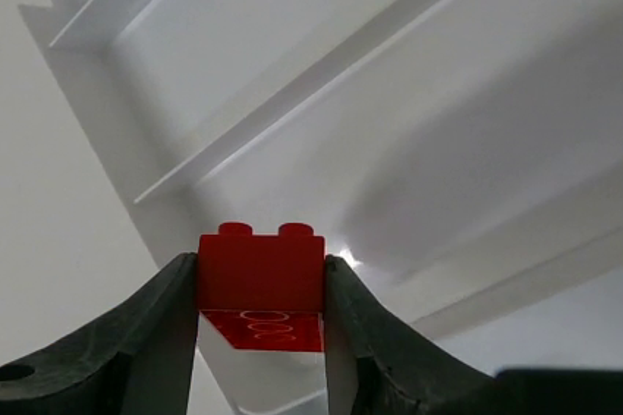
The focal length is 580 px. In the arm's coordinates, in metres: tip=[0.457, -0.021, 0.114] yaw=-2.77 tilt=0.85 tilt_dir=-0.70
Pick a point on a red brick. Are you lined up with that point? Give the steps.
Red brick: at (261, 288)
Where the gripper would land if lowered vertically: (260, 269)
Error right in the image ≈ 0.005 m
Error up in the image ≈ -0.002 m
Image right, in the arm's axes = (cos(yaw), sin(yaw)) = (cos(-2.77), sin(-2.77)) = (-0.932, -0.363)
Image up, in the arm's axes = (-sin(yaw), cos(yaw)) = (0.363, -0.932)
Move = error right * image right + error up * image up = 0.005 * (-0.932, -0.363) + (-0.002) * (0.363, -0.932) = (-0.005, 0.000) m
Target = tip + move = (0.457, -0.021) + (-0.005, 0.000) = (0.452, -0.021) m
Length of the move = sqrt((-0.005)^2 + 0.000^2) = 0.005 m
Lined up (within 0.02 m)? 0.005 < 0.02, so yes
